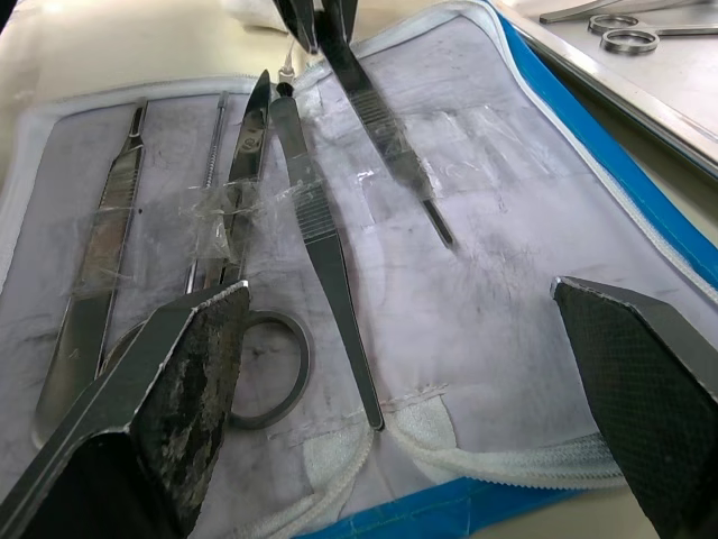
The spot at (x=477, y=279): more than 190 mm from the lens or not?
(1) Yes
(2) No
2
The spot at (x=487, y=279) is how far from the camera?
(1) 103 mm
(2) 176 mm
1
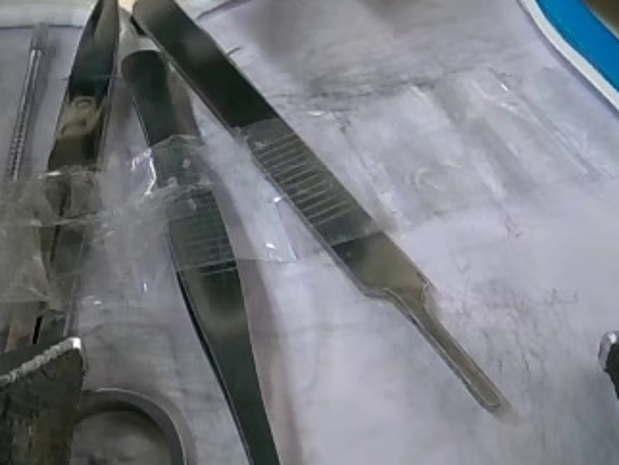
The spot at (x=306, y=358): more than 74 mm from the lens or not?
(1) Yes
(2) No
1
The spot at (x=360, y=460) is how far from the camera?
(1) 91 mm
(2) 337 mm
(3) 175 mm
1
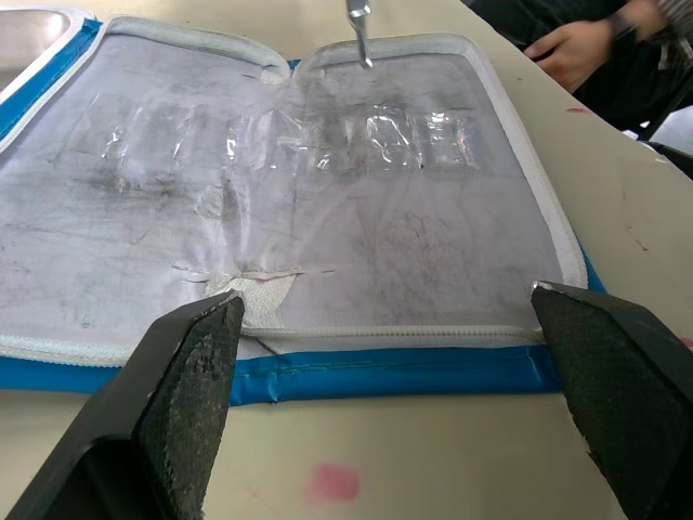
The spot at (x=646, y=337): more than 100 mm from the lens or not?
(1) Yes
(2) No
2
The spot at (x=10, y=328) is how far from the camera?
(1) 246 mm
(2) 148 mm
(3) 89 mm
3
